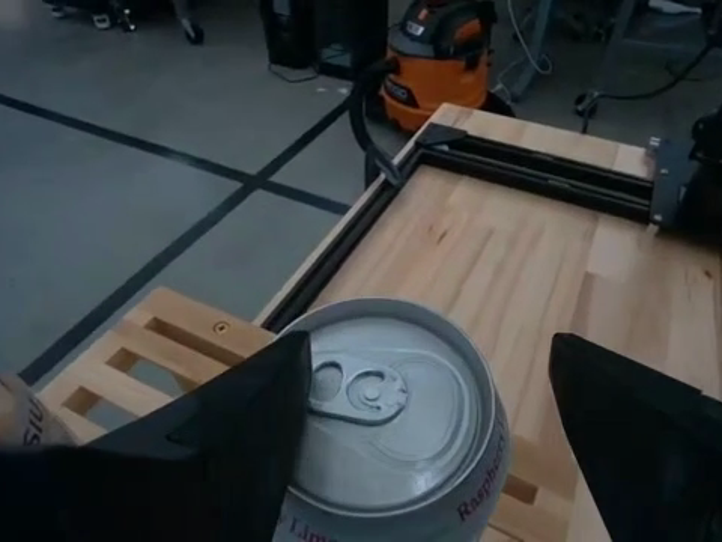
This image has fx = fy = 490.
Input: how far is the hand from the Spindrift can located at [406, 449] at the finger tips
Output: 2.0 cm
